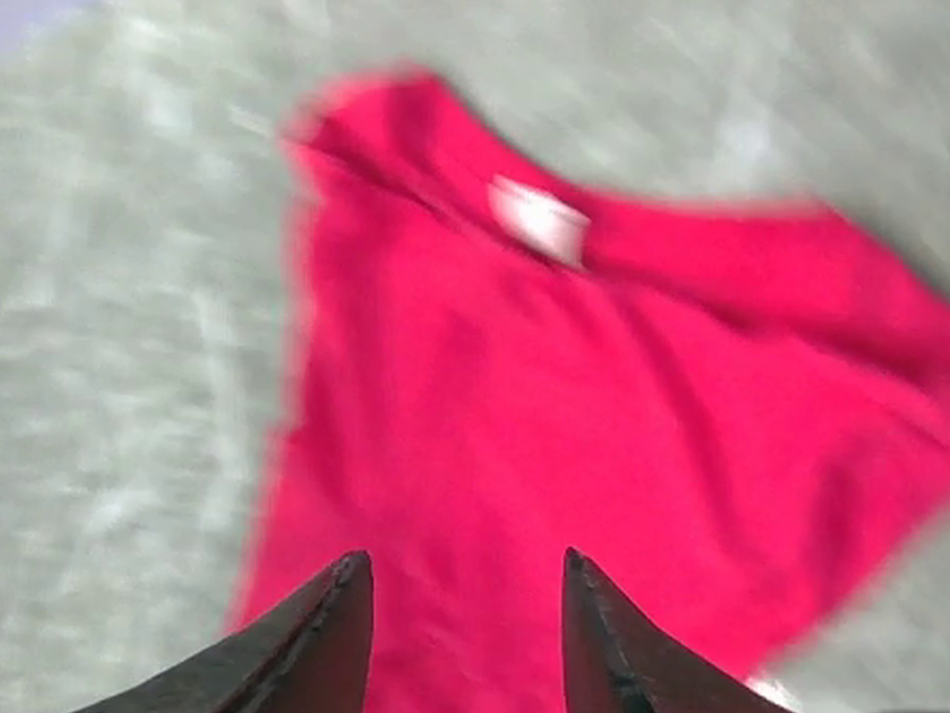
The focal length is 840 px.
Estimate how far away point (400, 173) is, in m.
0.35
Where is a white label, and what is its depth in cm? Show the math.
Position in the image: (530, 212)
Endpoints: (525, 245), (550, 195)
Span in the image = sqrt((550 - 525)^2 + (245 - 195)^2) = 56 px
Real span ≈ 2.1 cm
Depth = focal length * real span / span in the image = 840 * 2.1 / 56 = 31.5 cm
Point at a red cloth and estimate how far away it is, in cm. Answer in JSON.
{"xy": [729, 408], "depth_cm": 28.1}
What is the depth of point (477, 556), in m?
0.34
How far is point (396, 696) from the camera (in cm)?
37.3
